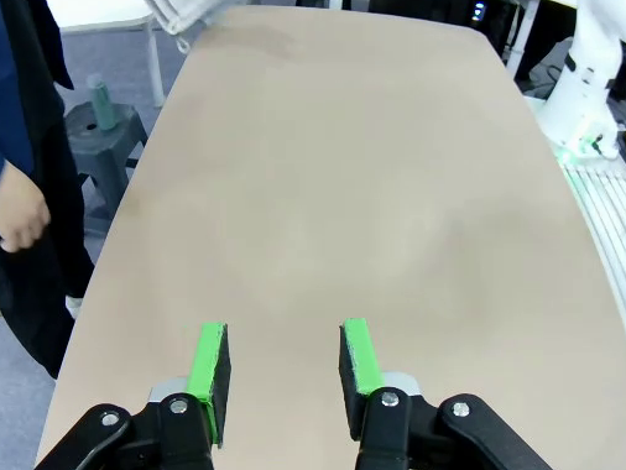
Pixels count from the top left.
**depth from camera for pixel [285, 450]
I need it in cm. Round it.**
Approximately 34 cm.

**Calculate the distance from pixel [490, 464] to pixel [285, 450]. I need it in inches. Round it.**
Looks like 11 in.

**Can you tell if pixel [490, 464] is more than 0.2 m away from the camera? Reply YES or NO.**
NO

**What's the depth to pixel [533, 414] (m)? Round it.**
It's about 0.37 m away.

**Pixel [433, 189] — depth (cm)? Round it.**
Maybe 55 cm.

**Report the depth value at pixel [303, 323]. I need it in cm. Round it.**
I'd estimate 42 cm.

